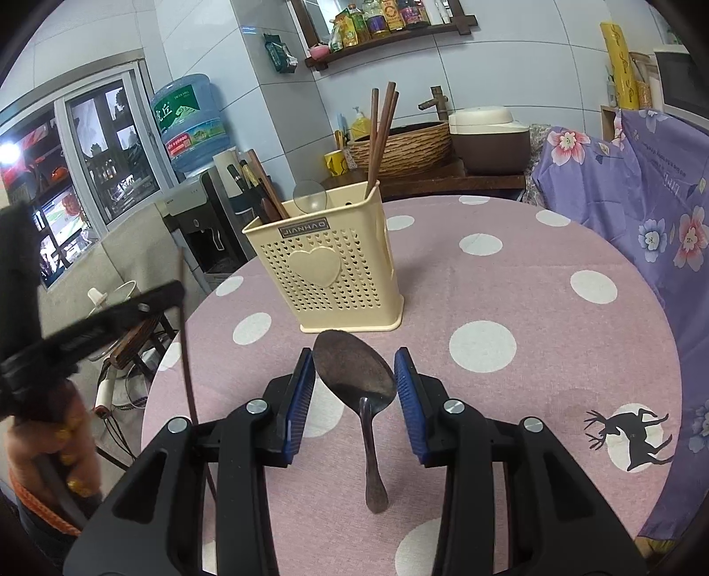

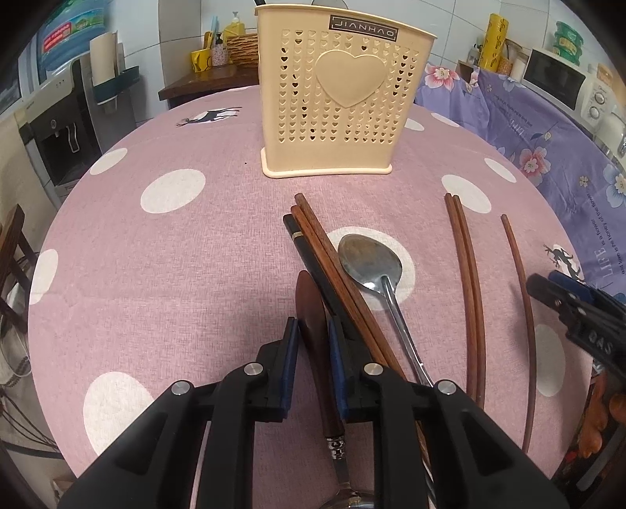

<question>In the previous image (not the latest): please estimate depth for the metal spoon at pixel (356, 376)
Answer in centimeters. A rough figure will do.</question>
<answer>12 cm</answer>
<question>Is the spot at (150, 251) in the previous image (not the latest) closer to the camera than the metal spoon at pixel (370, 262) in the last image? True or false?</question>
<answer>false</answer>
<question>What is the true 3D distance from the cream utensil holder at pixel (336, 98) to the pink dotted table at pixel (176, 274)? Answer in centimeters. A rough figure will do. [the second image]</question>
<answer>17 cm</answer>
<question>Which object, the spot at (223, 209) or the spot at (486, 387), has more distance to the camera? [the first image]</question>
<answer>the spot at (223, 209)</answer>
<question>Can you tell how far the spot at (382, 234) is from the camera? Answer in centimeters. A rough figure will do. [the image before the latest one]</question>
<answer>26 cm</answer>
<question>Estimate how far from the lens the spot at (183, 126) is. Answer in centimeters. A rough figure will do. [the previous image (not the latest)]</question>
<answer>71 cm</answer>
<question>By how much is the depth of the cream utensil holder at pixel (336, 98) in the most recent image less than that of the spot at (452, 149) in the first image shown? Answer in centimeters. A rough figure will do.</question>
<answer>64 cm</answer>
